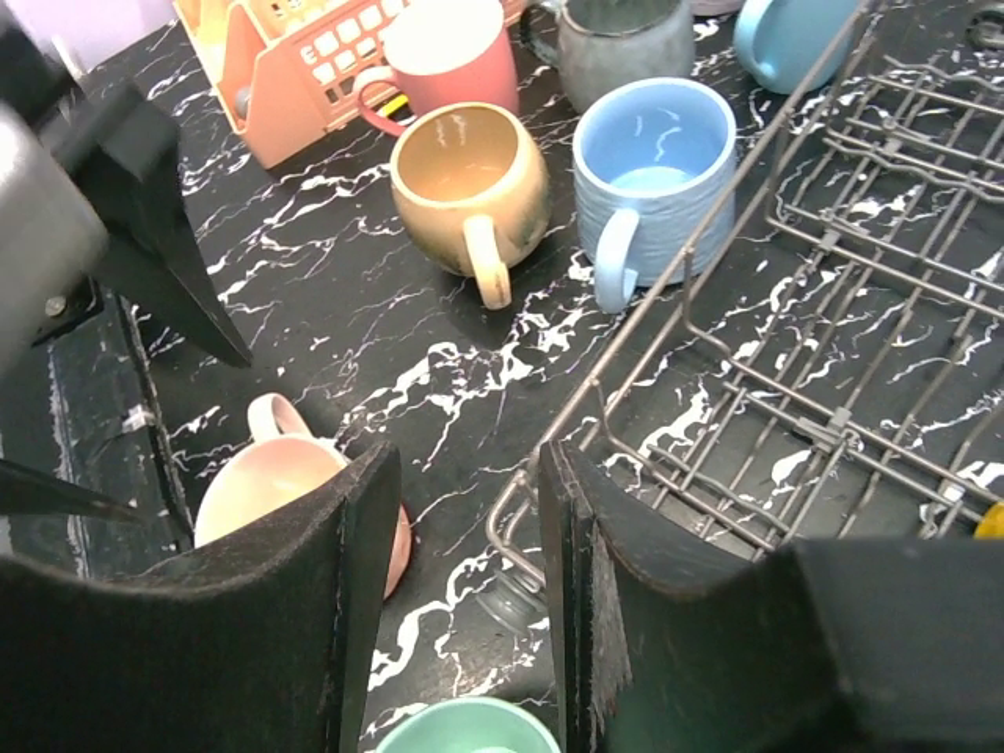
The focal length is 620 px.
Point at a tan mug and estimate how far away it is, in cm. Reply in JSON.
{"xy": [468, 171], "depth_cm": 42.1}
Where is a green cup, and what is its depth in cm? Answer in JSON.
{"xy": [465, 725], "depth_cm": 28.5}
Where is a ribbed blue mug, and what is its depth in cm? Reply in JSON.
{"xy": [653, 148], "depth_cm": 39.3}
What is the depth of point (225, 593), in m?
0.050
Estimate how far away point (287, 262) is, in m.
0.491
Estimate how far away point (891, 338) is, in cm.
31.8
